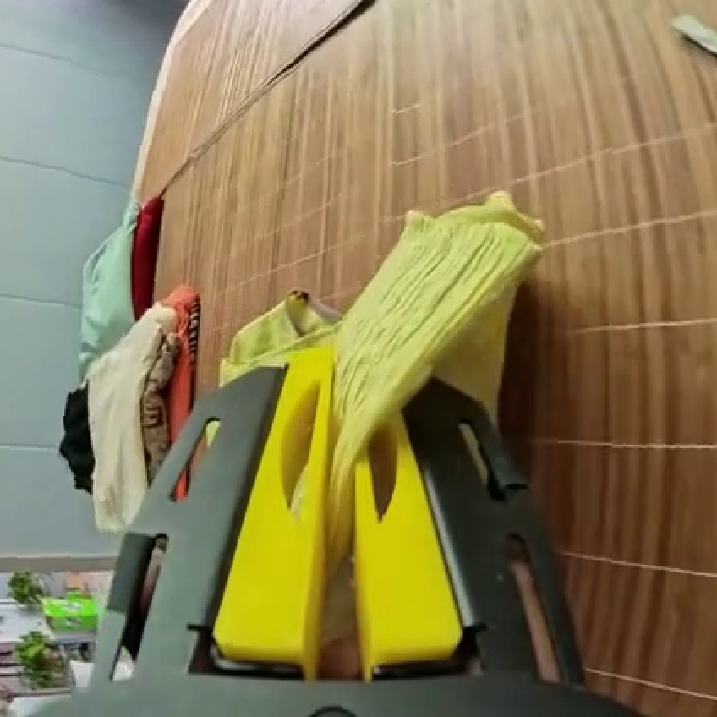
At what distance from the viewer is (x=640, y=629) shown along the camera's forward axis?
0.215 m

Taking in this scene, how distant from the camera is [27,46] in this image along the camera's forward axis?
59.73 inches

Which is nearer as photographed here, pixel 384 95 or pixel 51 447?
pixel 384 95

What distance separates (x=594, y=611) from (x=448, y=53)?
472 mm

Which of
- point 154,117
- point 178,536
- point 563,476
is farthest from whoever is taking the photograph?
point 154,117

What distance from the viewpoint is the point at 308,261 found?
52.5cm

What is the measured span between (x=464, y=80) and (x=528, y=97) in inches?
3.13

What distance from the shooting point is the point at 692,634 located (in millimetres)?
192

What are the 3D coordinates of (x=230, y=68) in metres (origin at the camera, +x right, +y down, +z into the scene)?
(-0.258, -0.597, 0.848)

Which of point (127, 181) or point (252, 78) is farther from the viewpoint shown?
point (127, 181)

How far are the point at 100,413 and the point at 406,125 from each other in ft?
2.362

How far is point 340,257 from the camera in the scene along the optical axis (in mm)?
481

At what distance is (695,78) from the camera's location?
22.7 cm

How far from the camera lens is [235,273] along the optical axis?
667mm

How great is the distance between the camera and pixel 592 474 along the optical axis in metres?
0.259

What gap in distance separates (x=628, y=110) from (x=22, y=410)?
1975mm

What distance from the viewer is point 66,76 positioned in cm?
165.1

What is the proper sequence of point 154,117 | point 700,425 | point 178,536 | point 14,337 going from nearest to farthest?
point 178,536 → point 700,425 → point 154,117 → point 14,337

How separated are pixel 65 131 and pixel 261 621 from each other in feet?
7.451

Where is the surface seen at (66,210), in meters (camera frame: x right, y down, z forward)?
(-1.200, -0.622, 1.681)

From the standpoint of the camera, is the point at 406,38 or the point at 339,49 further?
the point at 339,49

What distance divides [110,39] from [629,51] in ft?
7.941

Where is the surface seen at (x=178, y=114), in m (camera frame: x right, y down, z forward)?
(-0.459, -0.632, 1.075)
